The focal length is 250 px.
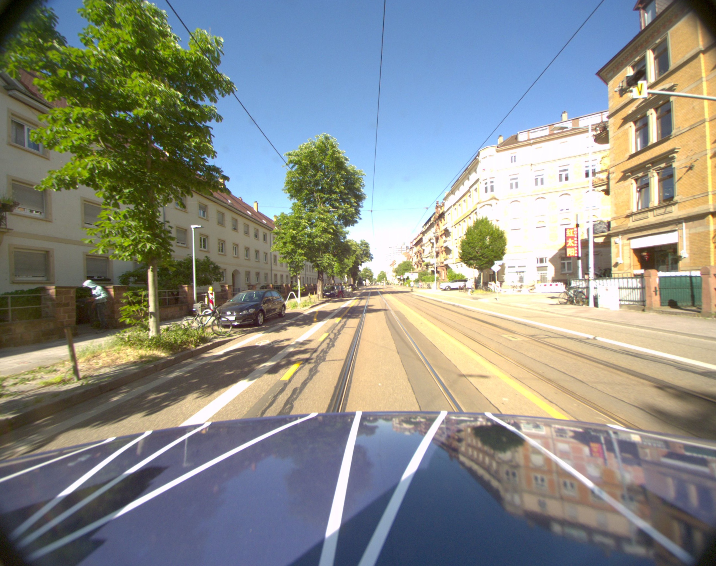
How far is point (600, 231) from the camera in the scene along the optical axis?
59.2 feet

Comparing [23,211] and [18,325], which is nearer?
[18,325]

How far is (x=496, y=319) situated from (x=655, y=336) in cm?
435

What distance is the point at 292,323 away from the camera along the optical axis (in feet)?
37.7

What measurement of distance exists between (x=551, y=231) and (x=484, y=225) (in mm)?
9860

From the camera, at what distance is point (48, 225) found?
12077 millimetres

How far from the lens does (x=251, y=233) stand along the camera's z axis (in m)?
32.2

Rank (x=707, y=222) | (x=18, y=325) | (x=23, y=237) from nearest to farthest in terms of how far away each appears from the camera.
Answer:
(x=18, y=325) < (x=23, y=237) < (x=707, y=222)

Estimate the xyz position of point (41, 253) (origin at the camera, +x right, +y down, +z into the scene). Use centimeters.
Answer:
(-1504, -152, 1190)

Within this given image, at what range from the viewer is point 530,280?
3367 centimetres

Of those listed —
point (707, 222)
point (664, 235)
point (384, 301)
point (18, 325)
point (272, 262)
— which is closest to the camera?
point (18, 325)

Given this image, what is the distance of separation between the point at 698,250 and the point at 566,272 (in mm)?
21816

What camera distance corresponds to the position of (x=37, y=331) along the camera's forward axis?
7.05 m

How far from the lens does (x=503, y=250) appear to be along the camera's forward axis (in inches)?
1166

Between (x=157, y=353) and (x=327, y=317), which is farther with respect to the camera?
(x=327, y=317)

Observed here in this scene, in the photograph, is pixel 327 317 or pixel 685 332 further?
pixel 327 317

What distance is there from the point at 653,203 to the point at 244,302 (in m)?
23.4

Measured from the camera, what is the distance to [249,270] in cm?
3132

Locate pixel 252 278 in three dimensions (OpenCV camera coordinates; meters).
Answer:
(-13.72, -0.86, 32.25)

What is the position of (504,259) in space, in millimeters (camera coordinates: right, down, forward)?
(20170, -3606, 34874)

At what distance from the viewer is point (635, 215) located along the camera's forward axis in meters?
15.6

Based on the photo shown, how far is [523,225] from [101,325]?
1614 inches

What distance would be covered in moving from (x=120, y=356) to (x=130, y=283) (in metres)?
11.6
